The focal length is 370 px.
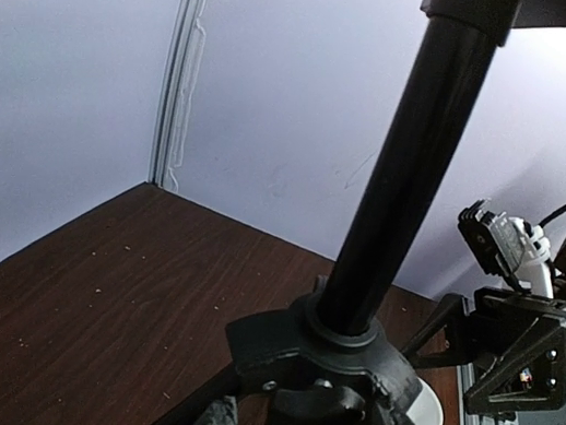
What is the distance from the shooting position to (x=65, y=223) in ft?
1.875

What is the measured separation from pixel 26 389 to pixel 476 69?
453mm

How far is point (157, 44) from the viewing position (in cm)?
64.7

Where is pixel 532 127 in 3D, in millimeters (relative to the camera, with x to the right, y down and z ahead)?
(451, -161, 550)

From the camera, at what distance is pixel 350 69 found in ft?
2.064

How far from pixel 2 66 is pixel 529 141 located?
0.838 metres

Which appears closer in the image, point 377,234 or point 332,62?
point 377,234

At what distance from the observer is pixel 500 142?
58.2 cm

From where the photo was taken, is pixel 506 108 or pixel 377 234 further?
pixel 506 108

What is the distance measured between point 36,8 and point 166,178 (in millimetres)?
506

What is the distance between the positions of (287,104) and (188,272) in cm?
36.4

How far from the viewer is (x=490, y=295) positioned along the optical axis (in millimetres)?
259

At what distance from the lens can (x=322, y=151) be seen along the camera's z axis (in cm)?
70.1

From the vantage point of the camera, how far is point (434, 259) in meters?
0.702

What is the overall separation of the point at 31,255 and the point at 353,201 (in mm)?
587

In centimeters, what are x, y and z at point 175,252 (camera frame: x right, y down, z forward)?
(-18.0, 6.6, 59.2)

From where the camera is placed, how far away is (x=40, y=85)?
0.428 m

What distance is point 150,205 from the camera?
0.695 meters

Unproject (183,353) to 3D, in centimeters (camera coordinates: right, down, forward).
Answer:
(-12.5, 17.2, 41.9)

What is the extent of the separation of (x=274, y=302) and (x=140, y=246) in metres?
0.241

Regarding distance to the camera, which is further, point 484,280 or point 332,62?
point 484,280

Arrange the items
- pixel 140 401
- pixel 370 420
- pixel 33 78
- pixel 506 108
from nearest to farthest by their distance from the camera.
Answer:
1. pixel 370 420
2. pixel 140 401
3. pixel 33 78
4. pixel 506 108

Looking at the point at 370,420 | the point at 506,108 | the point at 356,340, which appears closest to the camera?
the point at 370,420
